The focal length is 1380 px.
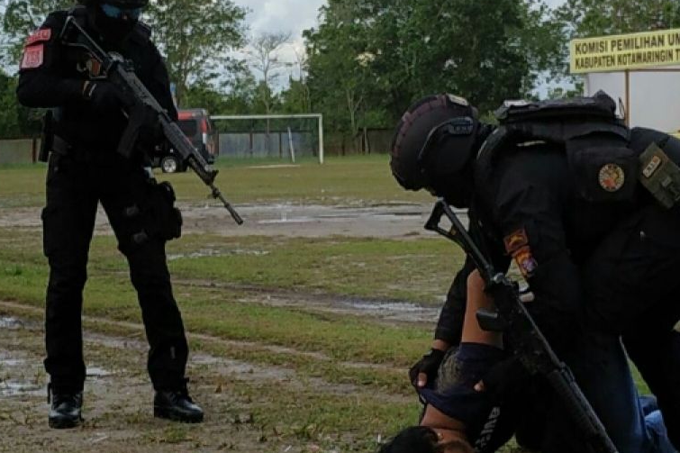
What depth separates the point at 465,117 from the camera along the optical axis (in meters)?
4.91

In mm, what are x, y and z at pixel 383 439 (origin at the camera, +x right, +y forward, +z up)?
(189, 6014, -932)

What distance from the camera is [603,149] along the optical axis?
472 centimetres

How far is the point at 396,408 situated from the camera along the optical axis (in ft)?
21.9

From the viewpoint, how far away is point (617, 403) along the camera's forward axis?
5.03 meters

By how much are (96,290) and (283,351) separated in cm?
373

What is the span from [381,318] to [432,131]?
548 cm

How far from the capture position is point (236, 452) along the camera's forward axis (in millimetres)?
5937

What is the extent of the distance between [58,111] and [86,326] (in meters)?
3.78

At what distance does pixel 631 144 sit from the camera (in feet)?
15.8

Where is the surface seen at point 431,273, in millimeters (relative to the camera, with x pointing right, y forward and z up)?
(867, 13012, -442)

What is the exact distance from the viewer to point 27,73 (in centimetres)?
637

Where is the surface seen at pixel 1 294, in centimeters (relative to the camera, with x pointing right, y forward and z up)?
(-288, 1185, -58)

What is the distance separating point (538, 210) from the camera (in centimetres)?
463

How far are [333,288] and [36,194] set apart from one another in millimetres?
20814

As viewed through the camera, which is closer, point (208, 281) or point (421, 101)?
point (421, 101)

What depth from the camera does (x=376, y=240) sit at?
662 inches

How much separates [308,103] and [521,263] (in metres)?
75.4

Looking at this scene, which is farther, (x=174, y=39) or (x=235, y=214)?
(x=174, y=39)

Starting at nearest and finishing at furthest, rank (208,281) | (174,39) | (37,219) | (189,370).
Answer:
(189,370) → (208,281) → (37,219) → (174,39)

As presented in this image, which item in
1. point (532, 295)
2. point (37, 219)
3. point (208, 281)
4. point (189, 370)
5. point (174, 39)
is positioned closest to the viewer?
point (532, 295)

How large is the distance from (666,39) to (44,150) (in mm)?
19081
